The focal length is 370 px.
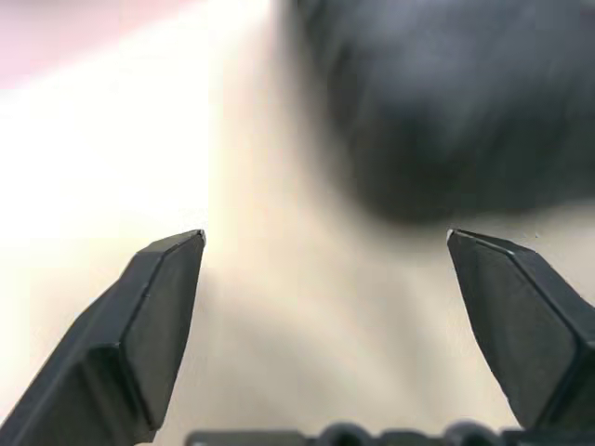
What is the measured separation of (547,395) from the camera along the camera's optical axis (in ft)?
0.209

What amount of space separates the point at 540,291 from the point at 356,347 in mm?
62

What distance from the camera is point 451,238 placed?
10.3 cm

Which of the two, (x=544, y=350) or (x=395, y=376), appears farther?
(x=395, y=376)

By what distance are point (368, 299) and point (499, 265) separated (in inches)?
2.10

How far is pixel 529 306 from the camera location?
6.8 centimetres

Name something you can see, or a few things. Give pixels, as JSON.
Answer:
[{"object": "case", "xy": [456, 103]}]

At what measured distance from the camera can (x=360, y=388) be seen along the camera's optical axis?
10.8 centimetres

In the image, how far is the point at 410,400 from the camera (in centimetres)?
10.4

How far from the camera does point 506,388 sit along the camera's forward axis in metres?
0.075

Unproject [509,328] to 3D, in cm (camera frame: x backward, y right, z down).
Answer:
(-7.4, 4.3, 2.1)

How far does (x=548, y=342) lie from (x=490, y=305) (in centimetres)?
1.9

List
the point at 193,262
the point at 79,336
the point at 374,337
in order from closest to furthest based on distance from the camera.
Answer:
the point at 79,336 < the point at 193,262 < the point at 374,337

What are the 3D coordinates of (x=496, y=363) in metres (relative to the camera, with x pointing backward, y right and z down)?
(-0.079, 0.043, 0.030)

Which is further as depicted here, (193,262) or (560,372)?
(193,262)

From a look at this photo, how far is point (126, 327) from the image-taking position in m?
0.060

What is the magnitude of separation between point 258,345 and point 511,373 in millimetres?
68

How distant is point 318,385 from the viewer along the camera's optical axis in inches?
4.28
